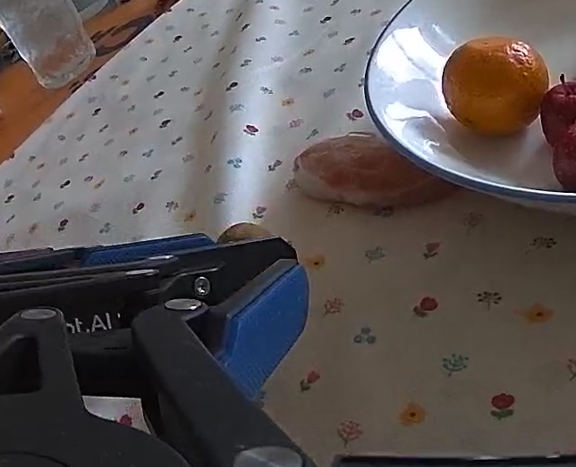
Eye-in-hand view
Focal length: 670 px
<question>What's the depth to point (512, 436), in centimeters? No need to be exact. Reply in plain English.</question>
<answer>The range from the camera to point (512, 436) is 16 cm.</answer>
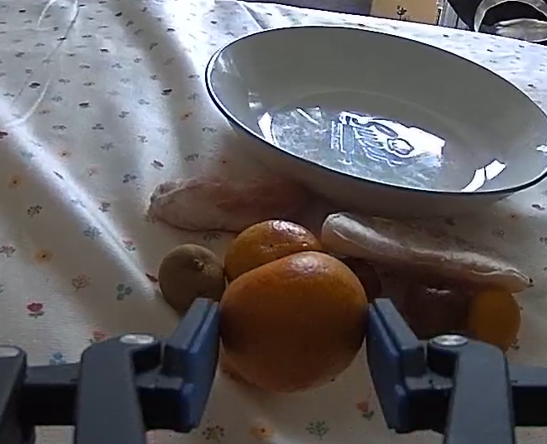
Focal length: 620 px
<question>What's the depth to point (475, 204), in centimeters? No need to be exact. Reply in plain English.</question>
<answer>The range from the camera to point (475, 204) is 28 cm.</answer>
